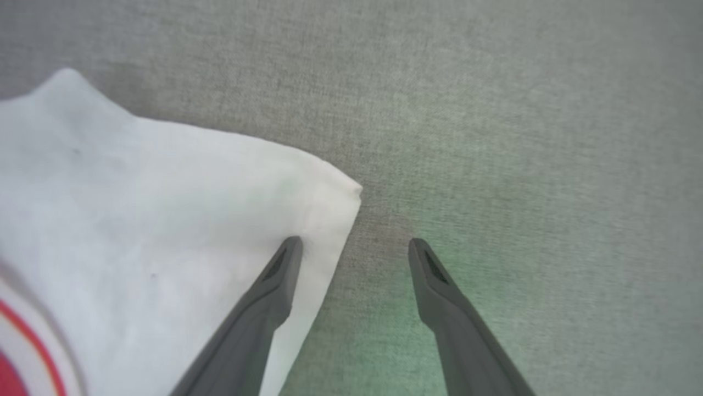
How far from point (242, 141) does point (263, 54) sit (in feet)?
0.133

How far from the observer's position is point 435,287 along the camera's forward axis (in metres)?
0.082

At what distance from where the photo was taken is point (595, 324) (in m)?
0.115

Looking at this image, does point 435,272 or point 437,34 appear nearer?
point 435,272

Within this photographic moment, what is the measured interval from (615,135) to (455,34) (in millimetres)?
86

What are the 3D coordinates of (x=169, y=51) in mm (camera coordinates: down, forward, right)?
(-69, 109, -75)

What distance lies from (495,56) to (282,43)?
0.093 m

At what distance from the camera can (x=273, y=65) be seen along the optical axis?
11.4 cm

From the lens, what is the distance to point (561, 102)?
0.387 ft

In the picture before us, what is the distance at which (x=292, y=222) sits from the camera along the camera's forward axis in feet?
0.364

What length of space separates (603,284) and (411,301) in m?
0.086

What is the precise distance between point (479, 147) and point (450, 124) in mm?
16

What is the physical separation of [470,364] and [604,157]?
11.9 cm

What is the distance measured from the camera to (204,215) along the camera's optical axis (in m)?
0.102

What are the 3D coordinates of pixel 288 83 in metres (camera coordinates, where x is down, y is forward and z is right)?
(-0.056, 0.114, -0.027)

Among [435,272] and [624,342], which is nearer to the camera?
[435,272]

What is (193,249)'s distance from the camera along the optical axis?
0.105 metres

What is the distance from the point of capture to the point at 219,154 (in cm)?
10.3

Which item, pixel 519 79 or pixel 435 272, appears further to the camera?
pixel 519 79

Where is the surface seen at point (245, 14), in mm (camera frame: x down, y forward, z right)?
(-87, 113, -45)

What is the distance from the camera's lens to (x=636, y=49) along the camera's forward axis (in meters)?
0.120
